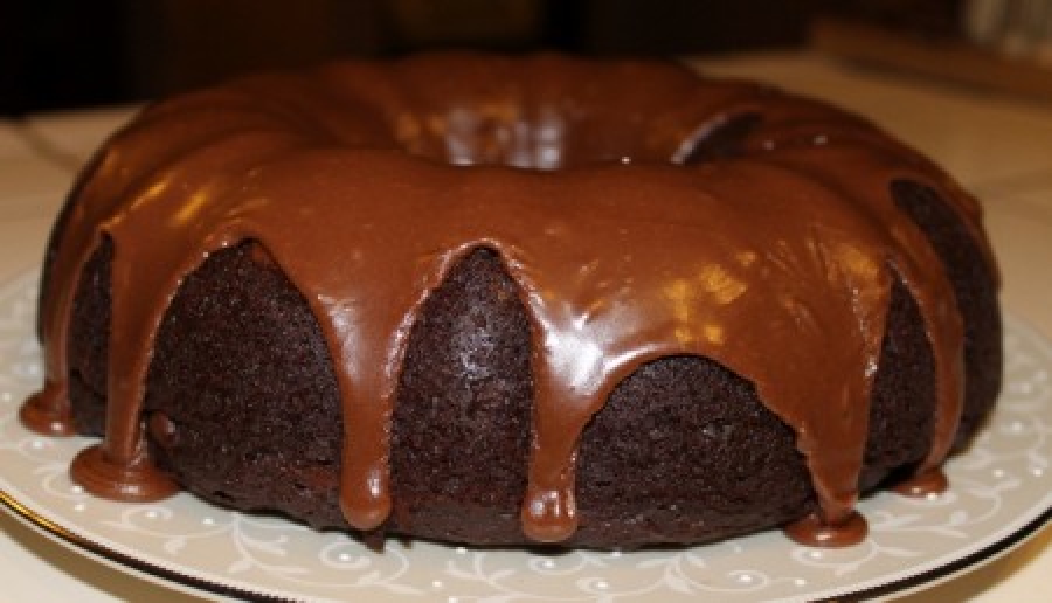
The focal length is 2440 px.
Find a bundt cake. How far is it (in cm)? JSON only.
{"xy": [520, 307], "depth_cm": 62.2}
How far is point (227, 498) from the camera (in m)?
0.64
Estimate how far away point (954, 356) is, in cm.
67.4
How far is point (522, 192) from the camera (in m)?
0.64
